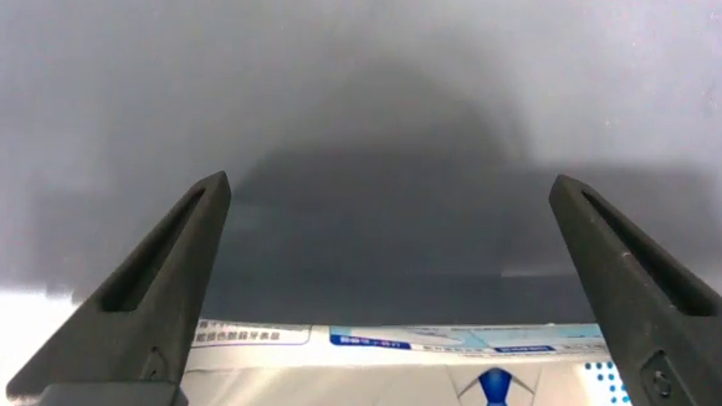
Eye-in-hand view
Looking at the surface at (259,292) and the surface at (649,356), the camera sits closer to the surface at (649,356).
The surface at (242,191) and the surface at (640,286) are 4.6 inches apart.
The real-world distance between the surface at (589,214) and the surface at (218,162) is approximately 4.6 inches.
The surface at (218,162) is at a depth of 5.6 inches.
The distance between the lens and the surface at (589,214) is 4.1 inches.
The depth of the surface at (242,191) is 5.7 inches.
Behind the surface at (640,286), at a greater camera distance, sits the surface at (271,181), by 2.3 inches.
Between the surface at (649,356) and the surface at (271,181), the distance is 4.6 inches.
